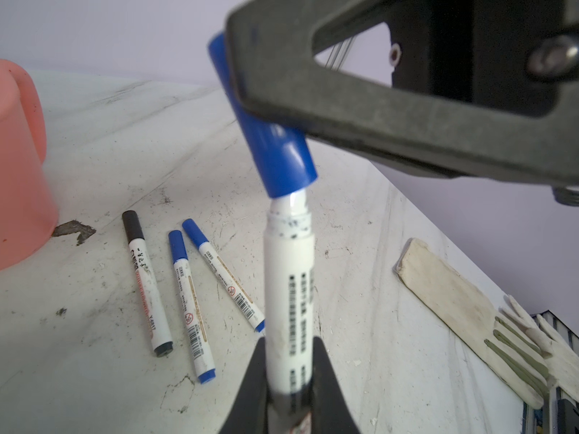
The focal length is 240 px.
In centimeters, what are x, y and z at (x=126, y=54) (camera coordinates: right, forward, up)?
(-26.0, 38.9, 24.4)

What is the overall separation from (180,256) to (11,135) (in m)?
0.141

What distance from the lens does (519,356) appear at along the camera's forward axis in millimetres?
361

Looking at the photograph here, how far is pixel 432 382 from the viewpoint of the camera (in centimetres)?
28.6

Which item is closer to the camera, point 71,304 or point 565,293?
point 71,304

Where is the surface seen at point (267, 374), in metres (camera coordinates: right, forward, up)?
(-0.006, 0.066, -0.039)

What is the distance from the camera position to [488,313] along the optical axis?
1.297 feet

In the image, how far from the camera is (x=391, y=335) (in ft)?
1.001

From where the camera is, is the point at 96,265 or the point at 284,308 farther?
the point at 96,265

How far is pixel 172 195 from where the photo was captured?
301mm

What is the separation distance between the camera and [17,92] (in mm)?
157

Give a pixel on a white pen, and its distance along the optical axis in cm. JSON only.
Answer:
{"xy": [289, 286], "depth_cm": 6.0}

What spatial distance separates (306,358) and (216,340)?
18.6 centimetres

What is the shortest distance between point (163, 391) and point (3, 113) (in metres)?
0.198

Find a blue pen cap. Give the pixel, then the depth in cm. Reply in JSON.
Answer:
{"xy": [273, 143], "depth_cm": 5.6}

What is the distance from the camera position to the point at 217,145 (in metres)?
0.398

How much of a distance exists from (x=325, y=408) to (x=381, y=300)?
308 millimetres

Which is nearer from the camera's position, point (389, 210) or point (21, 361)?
point (21, 361)

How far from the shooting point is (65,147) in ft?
0.920
